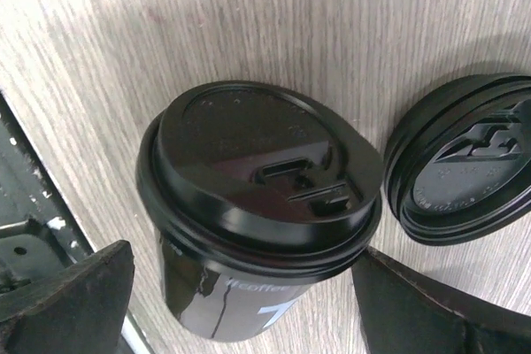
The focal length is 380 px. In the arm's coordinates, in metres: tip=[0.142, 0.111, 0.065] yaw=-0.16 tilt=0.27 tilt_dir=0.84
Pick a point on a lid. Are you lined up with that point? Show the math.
Lid: pixel (492, 138)
Going straight down, the gripper lands at: (241, 251)
Offset right in the image ≈ 0.119 m
Offset up in the image ≈ 0.024 m
Image right, in the arm's axes = (cos(yaw), sin(yaw)) = (cos(-0.16), sin(-0.16)) = (0.987, -0.159)
Image up, in the arm's axes = (-sin(yaw), cos(yaw)) = (0.159, 0.987)
Move = offset right × image right + offset up × image up = 0.119 × (0.987, -0.159) + 0.024 × (0.159, 0.987) = (0.121, 0.005) m
New position = tip + move = (0.142, 0.111) + (0.121, 0.005) = (0.263, 0.116) m
Distance to move = √(0.121² + 0.005²) = 0.121 m
Lined up (within 0.02 m)? 0.121 ≥ 0.02, so no
